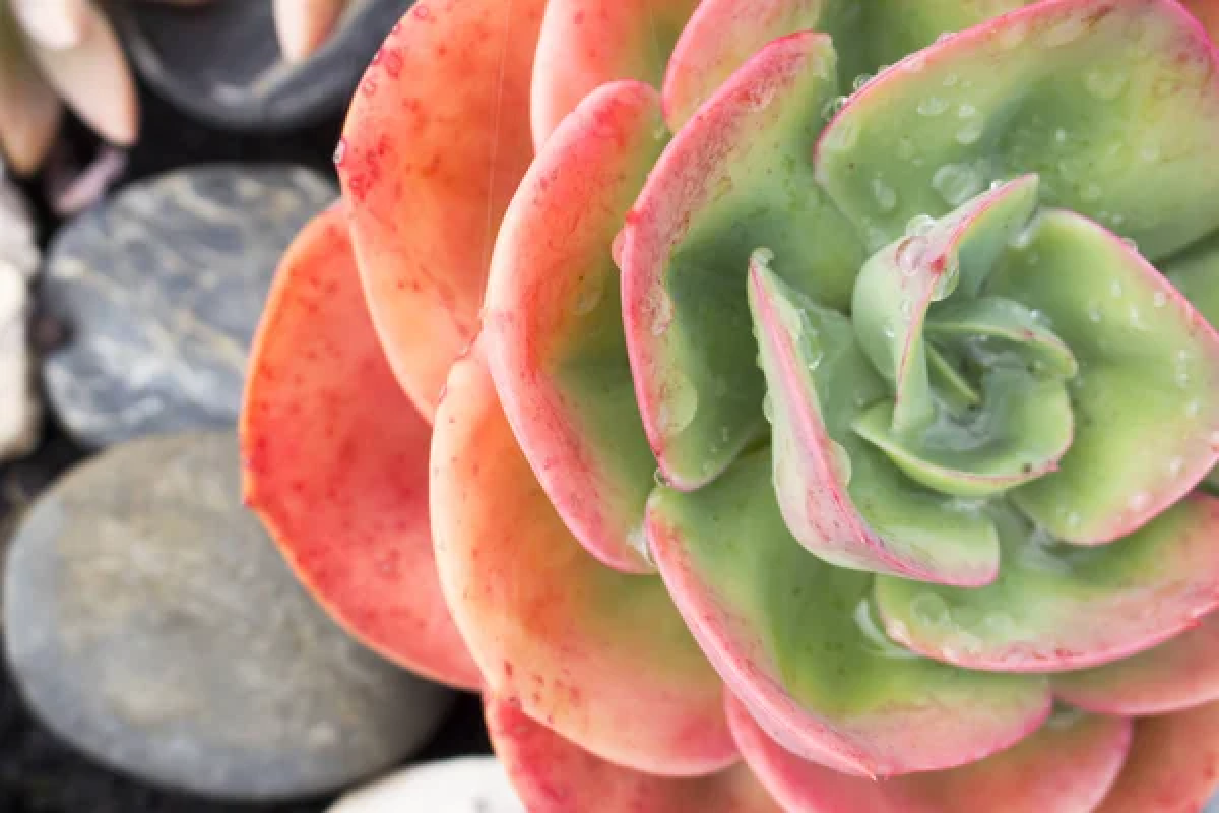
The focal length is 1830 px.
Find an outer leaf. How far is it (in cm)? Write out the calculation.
Pixel: (578, 322)
Endpoints: (578, 110), (598, 557)
Size in pixels = sqrt((598 - 578)**2 + (557 - 110)**2) = 447 px
Actual size ~ 5.3 cm
Depth = focal length * actual size / size in pixels = 1830 * 5.3 / 447 = 21.7 cm
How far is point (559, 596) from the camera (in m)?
0.234
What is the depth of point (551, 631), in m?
0.232
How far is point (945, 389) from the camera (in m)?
0.241
